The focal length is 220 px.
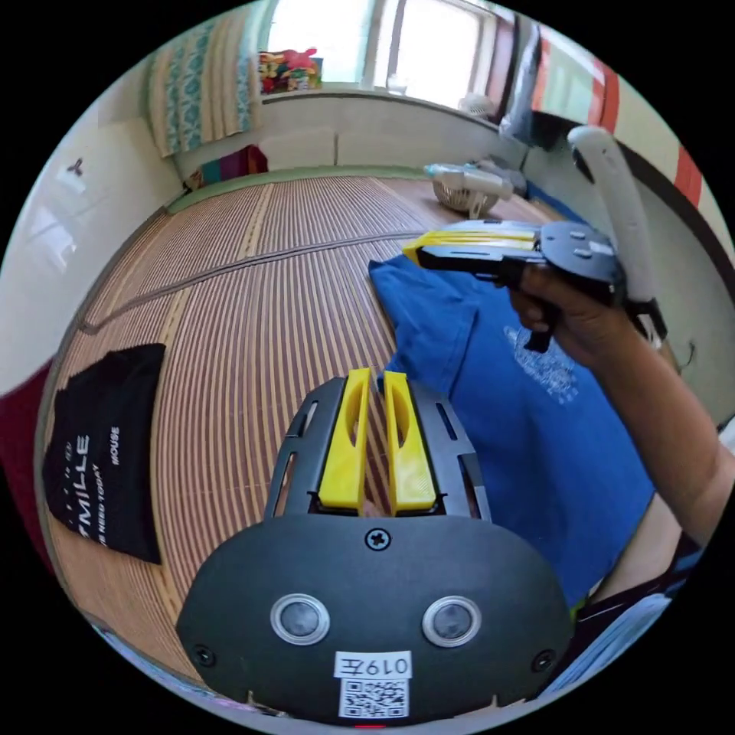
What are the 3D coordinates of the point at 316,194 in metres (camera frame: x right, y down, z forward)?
(-0.226, -0.758, 0.708)

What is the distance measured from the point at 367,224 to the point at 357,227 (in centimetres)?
3.8

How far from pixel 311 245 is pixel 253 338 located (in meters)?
0.30

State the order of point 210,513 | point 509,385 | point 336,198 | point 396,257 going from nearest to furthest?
point 210,513 < point 509,385 < point 396,257 < point 336,198

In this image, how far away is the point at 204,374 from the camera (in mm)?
278

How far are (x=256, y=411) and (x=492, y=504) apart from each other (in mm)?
322

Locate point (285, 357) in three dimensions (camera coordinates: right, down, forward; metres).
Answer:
(-0.124, -0.025, 0.301)

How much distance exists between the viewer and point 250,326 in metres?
0.33

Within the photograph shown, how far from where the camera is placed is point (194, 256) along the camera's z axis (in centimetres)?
45.3

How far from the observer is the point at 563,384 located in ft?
1.00

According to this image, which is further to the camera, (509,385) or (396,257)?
(396,257)

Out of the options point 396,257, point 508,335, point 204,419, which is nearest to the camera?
point 204,419

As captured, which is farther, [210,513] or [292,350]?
[292,350]

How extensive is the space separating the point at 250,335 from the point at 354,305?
181 millimetres

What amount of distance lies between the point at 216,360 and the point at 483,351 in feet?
1.41

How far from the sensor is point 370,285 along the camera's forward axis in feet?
1.27

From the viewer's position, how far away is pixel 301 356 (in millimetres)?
301

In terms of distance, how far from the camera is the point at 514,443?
0.819ft

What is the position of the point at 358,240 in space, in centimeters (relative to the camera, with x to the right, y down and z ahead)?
(-2.9, -33.9, 48.6)

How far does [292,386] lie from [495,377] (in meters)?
0.30

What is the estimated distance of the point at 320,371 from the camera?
289 mm

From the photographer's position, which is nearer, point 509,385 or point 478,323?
point 509,385

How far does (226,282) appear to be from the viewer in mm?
390
